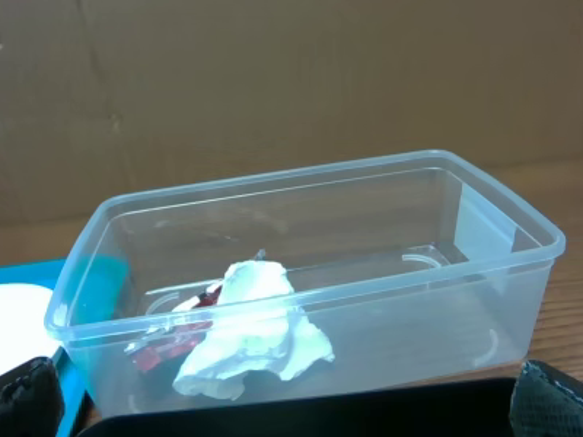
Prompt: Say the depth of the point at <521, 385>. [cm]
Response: 9.4cm

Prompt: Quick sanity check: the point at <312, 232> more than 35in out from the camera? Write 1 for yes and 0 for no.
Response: 0

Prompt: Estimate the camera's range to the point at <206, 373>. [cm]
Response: 29.1cm

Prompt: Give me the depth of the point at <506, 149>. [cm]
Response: 63.5cm

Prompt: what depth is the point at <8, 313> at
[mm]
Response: 412mm

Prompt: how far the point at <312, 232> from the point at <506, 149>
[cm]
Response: 34.2cm

